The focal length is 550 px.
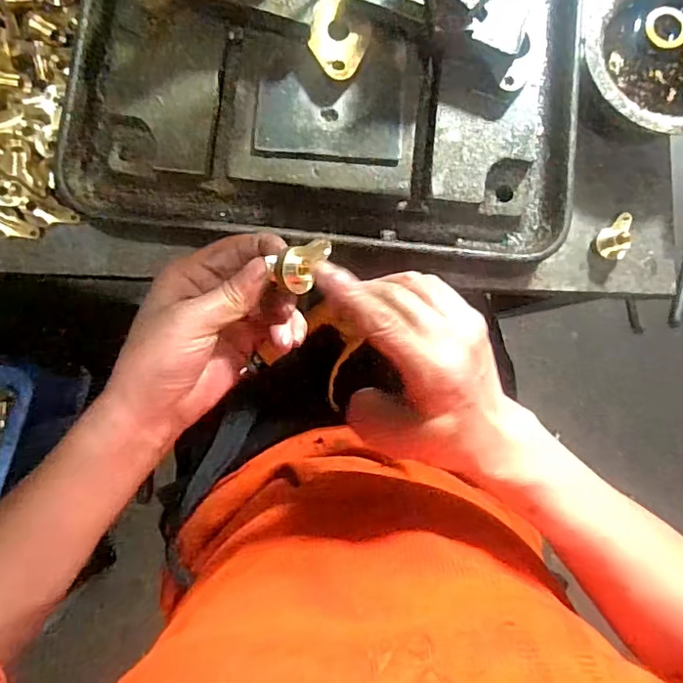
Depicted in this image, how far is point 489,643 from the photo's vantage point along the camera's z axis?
0.840 ft

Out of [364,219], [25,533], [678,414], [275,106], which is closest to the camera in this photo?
[25,533]

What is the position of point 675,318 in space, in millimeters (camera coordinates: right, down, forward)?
(660, -50, 1060)

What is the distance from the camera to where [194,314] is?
0.959ft

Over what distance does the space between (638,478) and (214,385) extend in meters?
1.02

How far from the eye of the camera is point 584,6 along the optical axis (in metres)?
0.38

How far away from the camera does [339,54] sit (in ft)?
1.14

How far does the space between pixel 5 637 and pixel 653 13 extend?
23.43 inches

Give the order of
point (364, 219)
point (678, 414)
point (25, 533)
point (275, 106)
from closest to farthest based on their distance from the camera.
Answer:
point (25, 533) → point (275, 106) → point (364, 219) → point (678, 414)

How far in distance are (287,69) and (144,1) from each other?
10.5 centimetres

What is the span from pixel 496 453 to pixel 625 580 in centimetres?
11.1

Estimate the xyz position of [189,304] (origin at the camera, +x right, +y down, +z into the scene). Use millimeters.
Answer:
(-81, -21, 294)

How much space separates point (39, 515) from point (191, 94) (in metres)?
0.28

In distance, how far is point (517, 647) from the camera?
25.5 centimetres

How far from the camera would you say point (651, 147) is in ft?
1.45

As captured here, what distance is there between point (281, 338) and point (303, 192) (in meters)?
0.14

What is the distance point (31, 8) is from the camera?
1.359ft

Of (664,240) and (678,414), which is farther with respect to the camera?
(678,414)

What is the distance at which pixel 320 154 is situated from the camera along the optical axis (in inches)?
14.31

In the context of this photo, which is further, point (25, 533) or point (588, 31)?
point (588, 31)

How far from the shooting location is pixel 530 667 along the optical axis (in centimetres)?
24.4

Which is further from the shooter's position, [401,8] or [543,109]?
[543,109]

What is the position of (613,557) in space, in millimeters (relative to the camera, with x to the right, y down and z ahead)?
(160, 125, 332)
